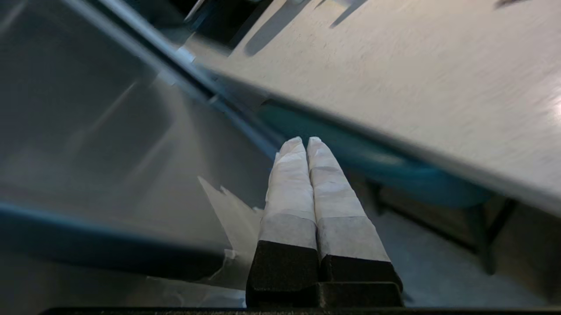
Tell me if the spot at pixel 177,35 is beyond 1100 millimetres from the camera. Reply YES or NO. NO
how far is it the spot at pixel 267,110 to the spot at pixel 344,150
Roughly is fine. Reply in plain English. The direct distance between the spot at pixel 267,110 and the spot at pixel 344,150 works out to 200 millimetres.
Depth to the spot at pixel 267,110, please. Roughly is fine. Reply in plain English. The spot at pixel 267,110 lies at roughly 529 millimetres from the camera.
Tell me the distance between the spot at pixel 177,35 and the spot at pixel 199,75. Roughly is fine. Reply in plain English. The distance separating the spot at pixel 177,35 and the spot at pixel 199,75 is roughly 206 millimetres.
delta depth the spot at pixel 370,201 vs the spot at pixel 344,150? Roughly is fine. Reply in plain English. Seen from the camera, the spot at pixel 370,201 lies further off than the spot at pixel 344,150 by about 816 millimetres.
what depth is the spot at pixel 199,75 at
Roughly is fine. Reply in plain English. The camera depth at the spot at pixel 199,75 is 671 millimetres.
